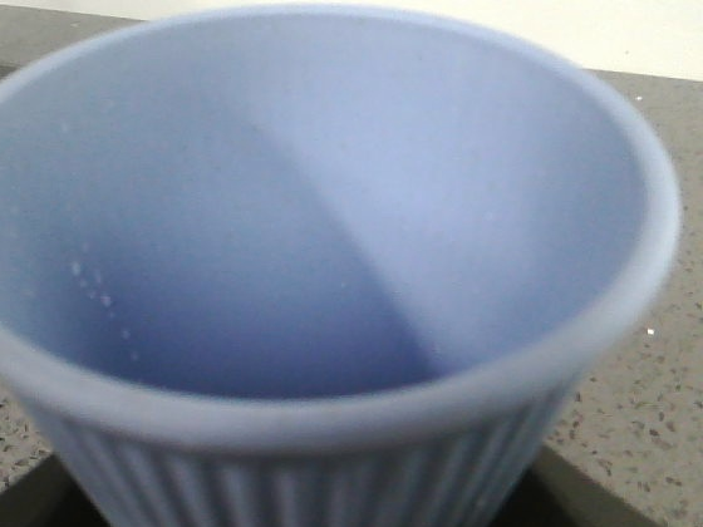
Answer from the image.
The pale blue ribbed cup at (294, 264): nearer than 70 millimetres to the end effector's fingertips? yes
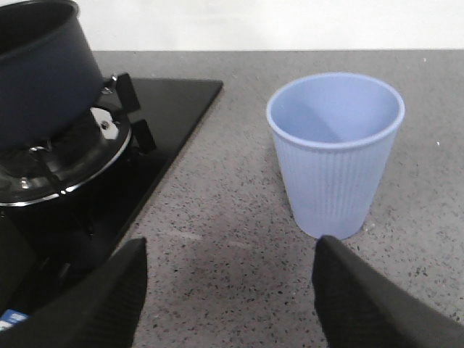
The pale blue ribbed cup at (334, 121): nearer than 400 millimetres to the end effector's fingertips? yes
